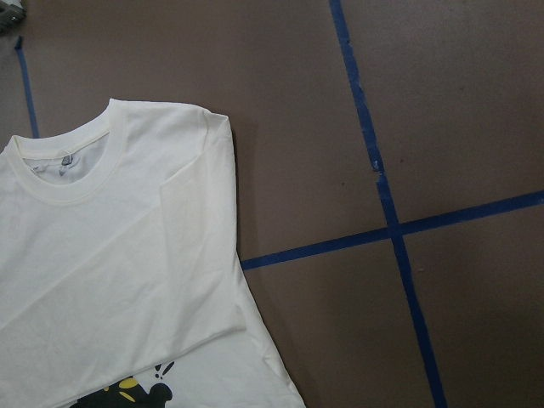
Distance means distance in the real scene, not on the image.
Going straight from the spot at pixel (x=323, y=369) to the spot at pixel (x=65, y=318) covers 12.5 inches.
The distance from the spot at pixel (x=101, y=79) to the spot at pixel (x=301, y=340) is 14.5 inches.
Of the spot at pixel (x=46, y=129) and the spot at pixel (x=409, y=252), the one with the larger depth is the spot at pixel (x=46, y=129).
Of the spot at pixel (x=101, y=79) and the spot at pixel (x=259, y=181), the one in front from the camera's view is the spot at pixel (x=259, y=181).
Given the spot at pixel (x=65, y=318) and the spot at pixel (x=323, y=369), the farther one from the lens is the spot at pixel (x=65, y=318).
The image puts the spot at pixel (x=301, y=340) at a depth of 14.6 inches.
